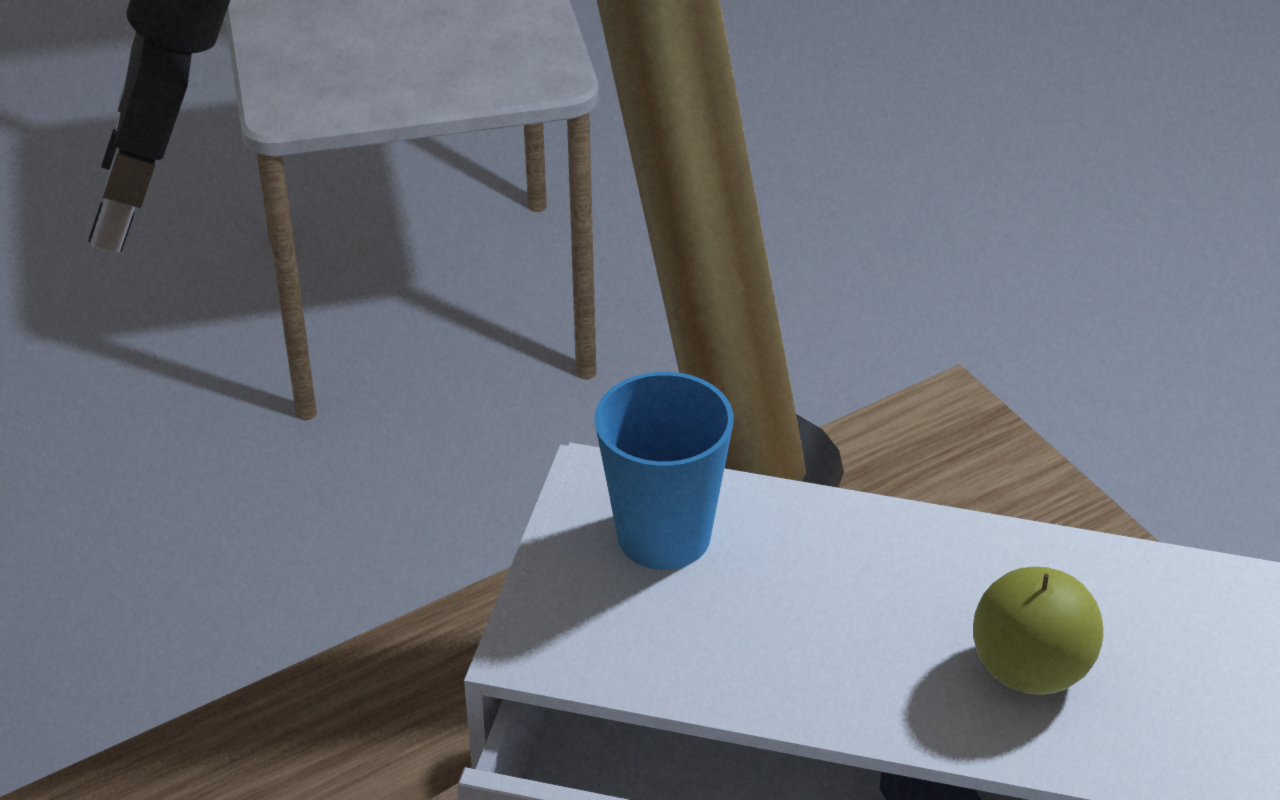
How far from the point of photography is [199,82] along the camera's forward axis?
3.724 meters

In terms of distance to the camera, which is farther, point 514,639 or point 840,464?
point 840,464

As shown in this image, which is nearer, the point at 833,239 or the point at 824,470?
the point at 824,470

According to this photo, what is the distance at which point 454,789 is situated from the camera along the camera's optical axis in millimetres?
1698

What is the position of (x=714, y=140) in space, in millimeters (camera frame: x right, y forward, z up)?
(49, 1550, 170)

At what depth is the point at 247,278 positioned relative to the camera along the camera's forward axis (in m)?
3.359

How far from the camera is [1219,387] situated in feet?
10.399

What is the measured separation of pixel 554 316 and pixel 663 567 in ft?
6.603

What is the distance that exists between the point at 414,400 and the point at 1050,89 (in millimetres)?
1186

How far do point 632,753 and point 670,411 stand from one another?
0.631 feet

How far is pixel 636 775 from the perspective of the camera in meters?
1.301

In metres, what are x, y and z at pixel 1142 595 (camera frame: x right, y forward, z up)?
(0.272, 1.278, -0.106)

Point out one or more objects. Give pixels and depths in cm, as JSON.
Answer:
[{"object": "cup", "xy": [670, 492], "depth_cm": 124.4}]

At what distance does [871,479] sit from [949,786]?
30.38 inches

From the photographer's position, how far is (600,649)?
125.2 cm

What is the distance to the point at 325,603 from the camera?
9.477 ft

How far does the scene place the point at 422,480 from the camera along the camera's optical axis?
10.001ft

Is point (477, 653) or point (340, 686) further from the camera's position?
point (340, 686)
